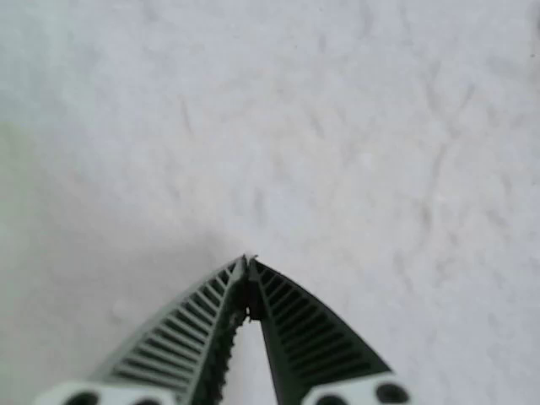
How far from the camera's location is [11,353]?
0.14 metres

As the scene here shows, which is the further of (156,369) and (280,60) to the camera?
(280,60)

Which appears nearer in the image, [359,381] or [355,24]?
[359,381]

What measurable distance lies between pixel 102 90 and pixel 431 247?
13.6 cm

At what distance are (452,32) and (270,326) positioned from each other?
13.0cm

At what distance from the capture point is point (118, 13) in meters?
0.15

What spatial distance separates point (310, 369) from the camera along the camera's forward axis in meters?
0.09

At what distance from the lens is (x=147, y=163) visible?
14.3 cm

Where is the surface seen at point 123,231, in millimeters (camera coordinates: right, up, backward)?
(-54, -11, -140)

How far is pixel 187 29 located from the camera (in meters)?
0.15

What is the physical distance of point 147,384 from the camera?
79mm

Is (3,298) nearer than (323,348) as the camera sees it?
No

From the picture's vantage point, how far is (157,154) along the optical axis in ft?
0.47

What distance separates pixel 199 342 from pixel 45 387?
82 millimetres

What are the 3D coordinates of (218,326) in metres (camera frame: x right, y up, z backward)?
(-0.013, -0.031, -0.095)

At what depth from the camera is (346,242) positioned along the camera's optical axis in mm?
138

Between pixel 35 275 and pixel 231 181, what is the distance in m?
0.08

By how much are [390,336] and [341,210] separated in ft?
0.15

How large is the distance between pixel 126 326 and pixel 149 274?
20 millimetres

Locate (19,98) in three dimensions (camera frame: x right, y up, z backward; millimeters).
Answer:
(-96, 40, -146)

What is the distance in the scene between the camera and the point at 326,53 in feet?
0.48
